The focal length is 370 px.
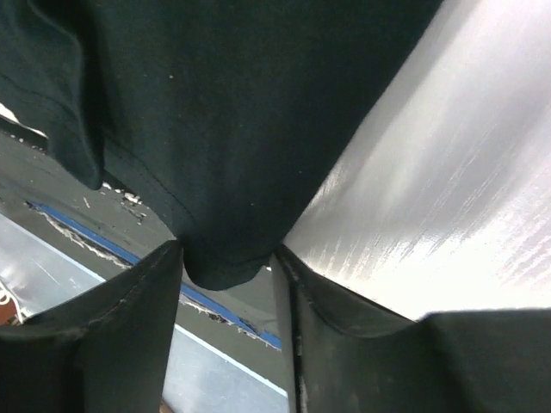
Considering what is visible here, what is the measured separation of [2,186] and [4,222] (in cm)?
8.2

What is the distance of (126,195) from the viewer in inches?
7.20

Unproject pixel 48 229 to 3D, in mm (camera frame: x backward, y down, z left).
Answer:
(-271, 18, 176)

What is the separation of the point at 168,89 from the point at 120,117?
1.15 inches

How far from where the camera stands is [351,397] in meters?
0.062

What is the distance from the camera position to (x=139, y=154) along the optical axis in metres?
0.135

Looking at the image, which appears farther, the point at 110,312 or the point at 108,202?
the point at 108,202

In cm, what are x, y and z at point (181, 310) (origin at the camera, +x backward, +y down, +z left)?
(-23.8, 6.8, 6.2)

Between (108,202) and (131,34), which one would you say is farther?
(108,202)

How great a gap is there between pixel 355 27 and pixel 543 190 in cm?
5.6

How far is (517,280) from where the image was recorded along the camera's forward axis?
0.349ft

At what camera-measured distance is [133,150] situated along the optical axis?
0.447 feet

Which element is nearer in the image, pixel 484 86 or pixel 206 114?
pixel 484 86

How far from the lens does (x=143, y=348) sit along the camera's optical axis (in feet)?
0.306

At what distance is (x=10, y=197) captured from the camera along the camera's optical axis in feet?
0.876

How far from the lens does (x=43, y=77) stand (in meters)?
0.129

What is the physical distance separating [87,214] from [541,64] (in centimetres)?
22.7

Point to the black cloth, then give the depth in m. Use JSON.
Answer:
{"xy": [226, 103], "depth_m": 0.104}
